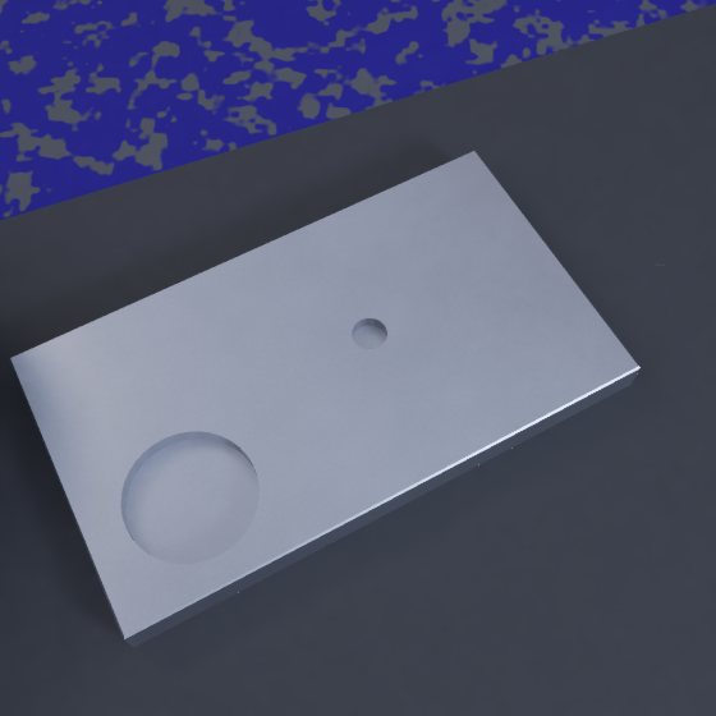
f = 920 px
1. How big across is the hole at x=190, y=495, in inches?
1.4
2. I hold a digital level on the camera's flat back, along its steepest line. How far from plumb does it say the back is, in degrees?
63
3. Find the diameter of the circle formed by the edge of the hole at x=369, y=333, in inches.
0.4
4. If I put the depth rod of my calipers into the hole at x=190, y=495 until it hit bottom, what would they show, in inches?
0.2
